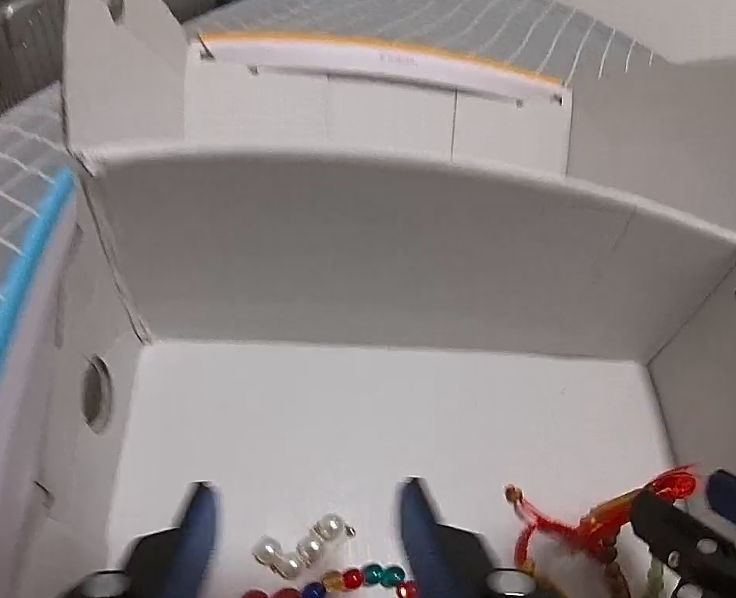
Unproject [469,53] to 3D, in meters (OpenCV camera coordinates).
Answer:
(0.170, -0.395, 0.686)

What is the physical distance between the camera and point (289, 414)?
22.9 cm

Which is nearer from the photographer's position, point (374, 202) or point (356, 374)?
point (374, 202)

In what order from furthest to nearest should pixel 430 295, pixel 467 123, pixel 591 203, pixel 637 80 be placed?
pixel 467 123, pixel 637 80, pixel 430 295, pixel 591 203

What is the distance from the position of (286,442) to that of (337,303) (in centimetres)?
7.2

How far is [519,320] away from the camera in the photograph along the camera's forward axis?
0.828 ft

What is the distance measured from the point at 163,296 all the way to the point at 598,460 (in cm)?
24.8

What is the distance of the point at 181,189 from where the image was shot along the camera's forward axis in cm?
17.3

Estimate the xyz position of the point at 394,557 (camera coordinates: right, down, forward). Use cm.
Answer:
(1.4, 11.3, 19.1)

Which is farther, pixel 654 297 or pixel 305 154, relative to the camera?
pixel 654 297

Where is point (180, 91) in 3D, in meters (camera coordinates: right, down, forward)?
(-0.140, -0.170, 0.335)

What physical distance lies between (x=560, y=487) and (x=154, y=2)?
366mm

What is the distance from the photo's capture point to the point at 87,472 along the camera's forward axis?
160 mm

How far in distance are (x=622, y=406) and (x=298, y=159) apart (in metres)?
0.237

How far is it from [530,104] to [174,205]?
349 mm

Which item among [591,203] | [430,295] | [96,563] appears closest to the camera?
[96,563]

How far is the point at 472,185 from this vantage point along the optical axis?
0.186 metres

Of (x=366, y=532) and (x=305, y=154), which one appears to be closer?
(x=305, y=154)

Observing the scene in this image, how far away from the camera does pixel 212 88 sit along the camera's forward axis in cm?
35.7

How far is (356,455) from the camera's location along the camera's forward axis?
22.1cm

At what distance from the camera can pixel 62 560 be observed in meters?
0.127

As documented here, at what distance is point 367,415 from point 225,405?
0.071 metres

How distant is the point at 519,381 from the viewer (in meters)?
0.264
